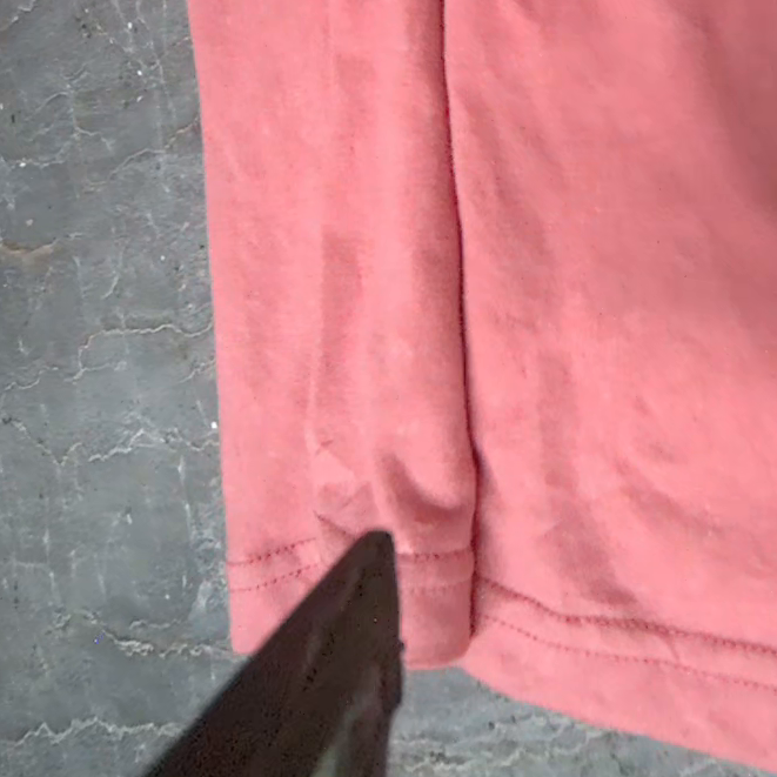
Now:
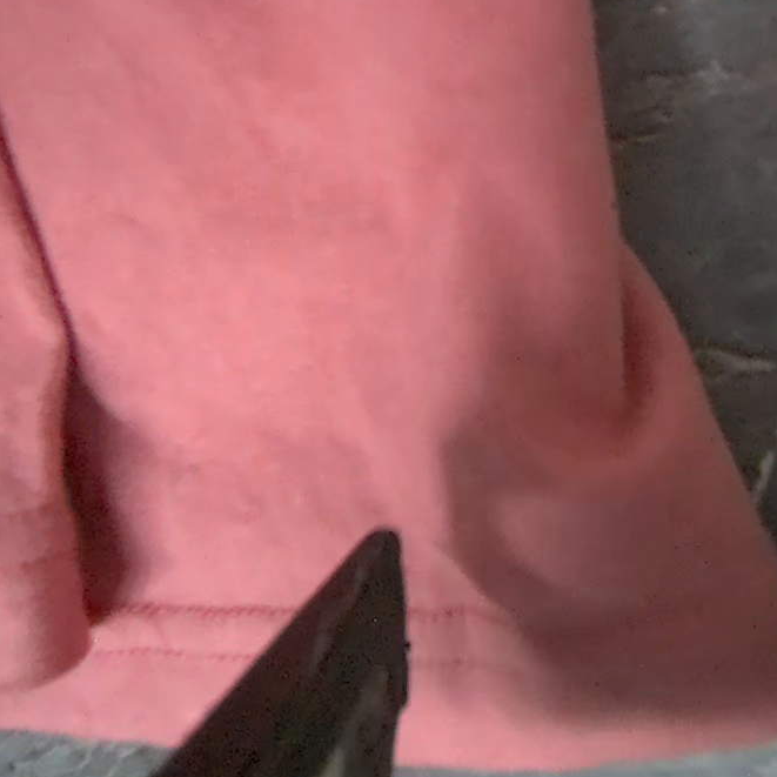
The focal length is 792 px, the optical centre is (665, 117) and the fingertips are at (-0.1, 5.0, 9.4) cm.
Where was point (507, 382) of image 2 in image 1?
out of view
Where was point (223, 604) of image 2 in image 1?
[730, 637]
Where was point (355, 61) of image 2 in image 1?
out of view
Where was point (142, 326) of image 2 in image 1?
[687, 415]
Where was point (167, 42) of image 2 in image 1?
[750, 225]
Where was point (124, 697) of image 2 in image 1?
[636, 696]
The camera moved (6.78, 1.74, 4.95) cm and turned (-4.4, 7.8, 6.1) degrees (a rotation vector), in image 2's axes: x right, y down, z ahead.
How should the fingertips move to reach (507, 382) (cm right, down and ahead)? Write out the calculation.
Same point in image 1: out of view, so can't triangulate
Depth by eye ≈ 9.9 cm
Right of the camera ≈ -2.0 cm
Down from the camera ≈ 3.1 cm
Offset = (right, down, depth) − fingertips = (-2.0, 3.1, 9.9) − (-0.1, 5.0, 9.4) = (-1.9, -1.9, 0.5) cm
Would the fingertips close on that exact spot? maybe
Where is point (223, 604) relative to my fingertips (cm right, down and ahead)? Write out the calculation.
Same point in image 1: (730, 637)
Lens distortion: small
Corrected for the turn = (730, 637) rotated by (4.4, -7.8, -6.1) degrees = (671, 548)
Disparity in x = 671 − 223 = 448 px
Pixels from centre = 671 − 665 = 6 px
Depth = (focal length × move right − pixels from centre × move ahead) ÷ disparity = (792 × 6.78 − 6 × 4.95) ÷ 448 = (5369.76 − 29.7) ÷ 448 = 5340.06 ÷ 448 = 11.9 cm
Right of the camera ≈ -6.6 cm
Down from the camera ≈ 6.9 cm
Offset = (right, down, depth) − fingertips = (-6.6, 6.9, 11.9) − (-0.1, 5.0, 9.4) = (-6.5, 1.9, 2.5) cm
Would the fingertips close on that exact spot? no
